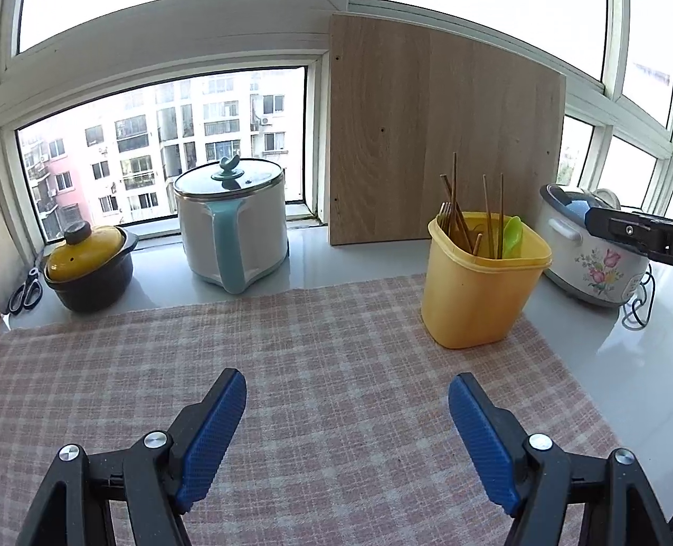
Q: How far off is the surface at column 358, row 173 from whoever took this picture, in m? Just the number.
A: 0.53
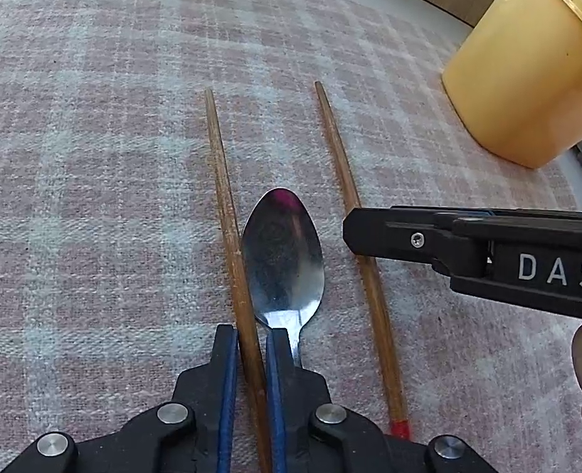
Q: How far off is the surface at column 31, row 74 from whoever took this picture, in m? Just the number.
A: 0.13
